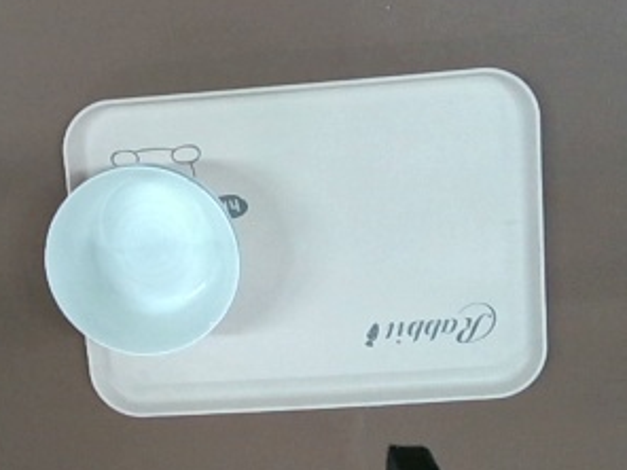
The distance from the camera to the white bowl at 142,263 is 0.538 meters.
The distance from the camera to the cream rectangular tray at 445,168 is 0.548 meters.
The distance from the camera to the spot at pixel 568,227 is 0.565 meters.
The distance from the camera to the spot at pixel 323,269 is 0.561 meters.
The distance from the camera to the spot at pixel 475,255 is 0.563 meters.
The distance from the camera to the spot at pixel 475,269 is 0.566 meters.
